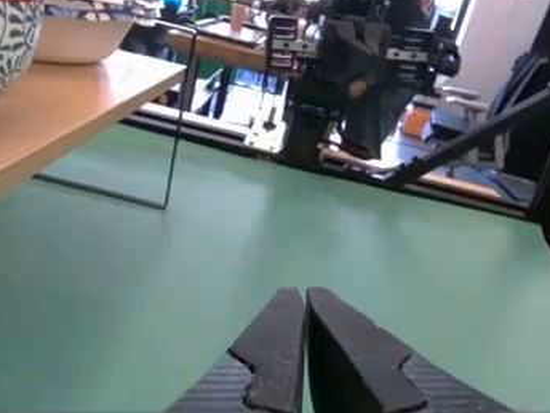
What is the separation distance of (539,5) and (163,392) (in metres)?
4.428

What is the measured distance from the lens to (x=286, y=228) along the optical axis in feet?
1.856

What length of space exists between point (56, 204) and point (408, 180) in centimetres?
50.8

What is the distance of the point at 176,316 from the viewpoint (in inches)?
14.74

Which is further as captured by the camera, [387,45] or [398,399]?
[387,45]

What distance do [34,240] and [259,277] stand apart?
0.191 metres

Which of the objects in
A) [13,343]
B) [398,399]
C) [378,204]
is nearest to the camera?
[398,399]

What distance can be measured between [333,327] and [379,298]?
0.404 meters

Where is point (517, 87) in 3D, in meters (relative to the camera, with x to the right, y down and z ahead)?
(1.719, -0.845, 3.756)

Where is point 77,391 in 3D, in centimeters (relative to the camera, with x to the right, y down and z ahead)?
(-11.3, 10.6, 28.8)

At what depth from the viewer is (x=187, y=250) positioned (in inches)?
18.30

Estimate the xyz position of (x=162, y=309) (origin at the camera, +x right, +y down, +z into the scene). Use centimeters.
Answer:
(-8.3, 7.6, 37.6)

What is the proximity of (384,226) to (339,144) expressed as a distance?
0.640ft

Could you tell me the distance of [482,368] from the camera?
413 mm

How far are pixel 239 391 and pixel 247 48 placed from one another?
2164 mm

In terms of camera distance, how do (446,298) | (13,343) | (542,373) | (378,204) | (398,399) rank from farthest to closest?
1. (378,204)
2. (446,298)
3. (542,373)
4. (13,343)
5. (398,399)

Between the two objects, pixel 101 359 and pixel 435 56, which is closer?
pixel 101 359

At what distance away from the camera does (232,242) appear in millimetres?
504

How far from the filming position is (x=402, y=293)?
49.5cm

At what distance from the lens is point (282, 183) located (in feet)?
2.295

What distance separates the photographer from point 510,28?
3.978 m

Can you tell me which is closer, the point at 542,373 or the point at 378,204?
the point at 542,373

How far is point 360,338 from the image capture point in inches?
3.15
